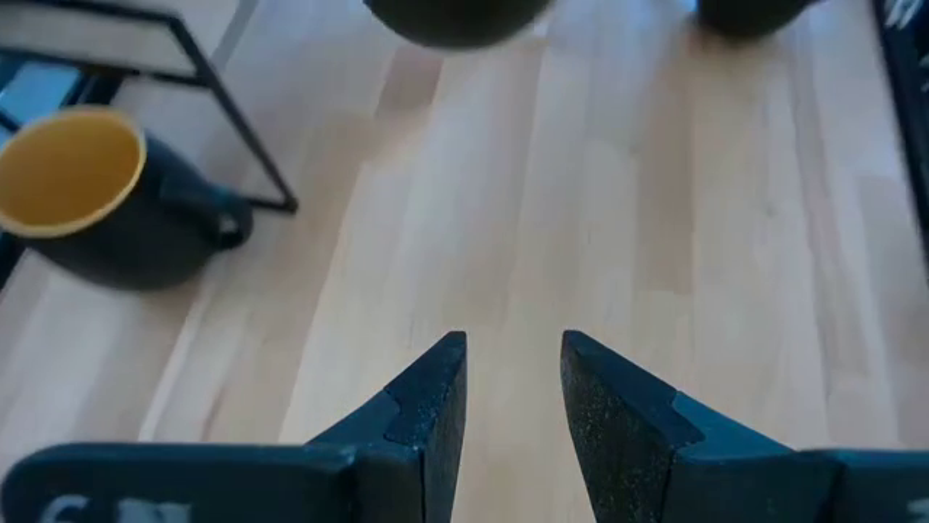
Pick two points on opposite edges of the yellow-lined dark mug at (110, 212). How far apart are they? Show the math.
Actual size ≈ 9.4 cm
Endpoints: (70, 271), (160, 143)
Size in pixels = √((160 - 70)² + (271 - 143)²) = 156 px
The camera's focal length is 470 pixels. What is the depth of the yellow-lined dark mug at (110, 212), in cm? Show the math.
Depth = focal length · actual size / size in pixels = 470 · 9.4 / 156 = 28.3 cm
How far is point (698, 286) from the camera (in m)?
0.36
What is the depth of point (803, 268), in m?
0.37
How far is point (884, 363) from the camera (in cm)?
34.1
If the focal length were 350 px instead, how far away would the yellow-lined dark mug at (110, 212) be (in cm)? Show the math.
Depth = focal length · actual size / size in pixels = 350 · 9.4 / 156 = 21.1 cm
